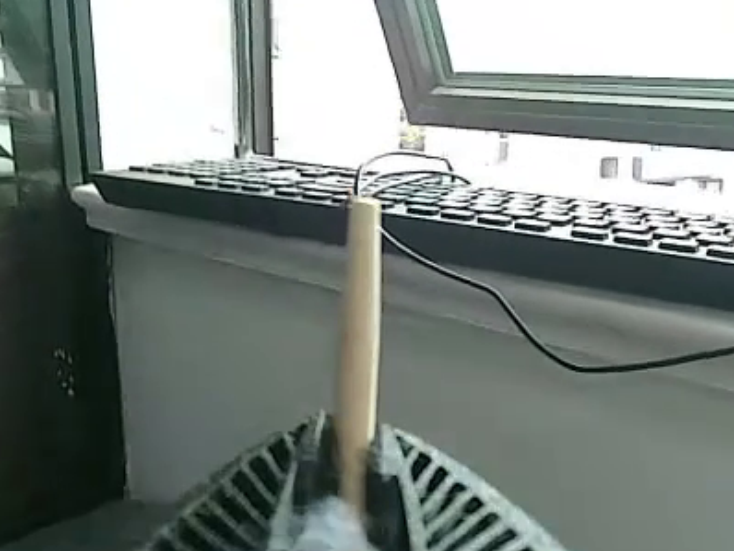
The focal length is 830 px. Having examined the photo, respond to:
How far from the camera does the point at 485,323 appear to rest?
0.399 m

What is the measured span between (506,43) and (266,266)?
42.5 centimetres

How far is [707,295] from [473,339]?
14.0 cm

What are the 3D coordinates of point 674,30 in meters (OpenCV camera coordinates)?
(0.260, -0.208, 0.699)

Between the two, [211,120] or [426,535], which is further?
[211,120]

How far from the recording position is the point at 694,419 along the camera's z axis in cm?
37.0

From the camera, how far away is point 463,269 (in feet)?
1.304

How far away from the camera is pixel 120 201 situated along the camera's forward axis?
0.538 metres

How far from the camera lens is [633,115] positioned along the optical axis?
0.723m

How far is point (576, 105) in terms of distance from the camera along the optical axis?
0.754 m

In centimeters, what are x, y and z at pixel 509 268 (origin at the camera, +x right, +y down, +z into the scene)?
(6.7, -0.3, 38.5)

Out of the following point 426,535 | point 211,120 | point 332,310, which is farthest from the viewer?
point 211,120

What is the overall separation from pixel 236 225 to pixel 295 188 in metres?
0.049

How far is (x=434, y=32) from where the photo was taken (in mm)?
836

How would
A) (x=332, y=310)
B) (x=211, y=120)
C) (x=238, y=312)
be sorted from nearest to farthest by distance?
(x=332, y=310) → (x=238, y=312) → (x=211, y=120)

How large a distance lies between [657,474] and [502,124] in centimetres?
48.8

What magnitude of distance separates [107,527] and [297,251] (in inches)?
13.13

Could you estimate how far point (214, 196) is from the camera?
0.487 m

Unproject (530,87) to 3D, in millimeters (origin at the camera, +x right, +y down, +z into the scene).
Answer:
(158, -182, 800)

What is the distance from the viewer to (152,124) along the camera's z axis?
2.201ft

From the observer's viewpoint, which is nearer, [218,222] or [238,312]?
[218,222]

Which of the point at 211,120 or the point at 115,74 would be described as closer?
the point at 115,74
